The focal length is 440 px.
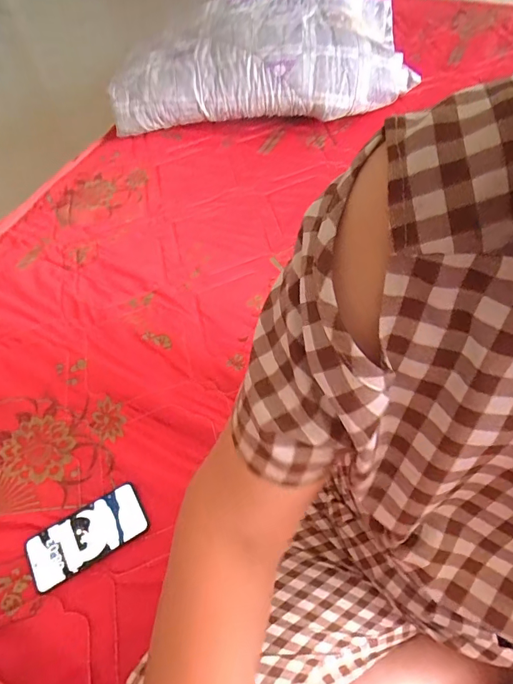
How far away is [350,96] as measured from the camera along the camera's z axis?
963 mm

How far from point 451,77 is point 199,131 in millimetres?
641

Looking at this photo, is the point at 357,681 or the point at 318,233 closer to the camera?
the point at 318,233

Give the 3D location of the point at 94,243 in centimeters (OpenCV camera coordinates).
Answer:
(-34.0, -20.6, 90.8)

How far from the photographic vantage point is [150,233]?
91.5 cm

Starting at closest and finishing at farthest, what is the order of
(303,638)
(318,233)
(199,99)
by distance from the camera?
(318,233), (303,638), (199,99)

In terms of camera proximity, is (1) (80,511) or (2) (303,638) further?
(1) (80,511)

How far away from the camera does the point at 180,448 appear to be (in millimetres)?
667

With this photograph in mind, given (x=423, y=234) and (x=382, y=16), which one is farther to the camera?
(x=382, y=16)

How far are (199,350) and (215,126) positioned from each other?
59.5 cm

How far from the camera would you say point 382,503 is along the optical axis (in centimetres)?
26.6

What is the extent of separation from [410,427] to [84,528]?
1.763ft

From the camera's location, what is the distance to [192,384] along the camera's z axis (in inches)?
28.75

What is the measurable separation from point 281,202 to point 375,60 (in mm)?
368

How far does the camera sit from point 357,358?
0.195m

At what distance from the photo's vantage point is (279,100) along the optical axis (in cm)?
97.4

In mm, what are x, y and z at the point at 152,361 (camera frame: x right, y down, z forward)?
(-180, 34, 760)

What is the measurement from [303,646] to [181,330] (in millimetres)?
506

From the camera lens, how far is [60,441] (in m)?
0.688

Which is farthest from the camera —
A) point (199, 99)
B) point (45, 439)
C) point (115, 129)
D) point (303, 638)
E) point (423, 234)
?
point (115, 129)

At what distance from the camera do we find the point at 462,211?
0.181 metres

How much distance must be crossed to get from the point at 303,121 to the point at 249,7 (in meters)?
0.299

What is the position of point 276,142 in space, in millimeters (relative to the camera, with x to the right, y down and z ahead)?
(46, -468, 1024)
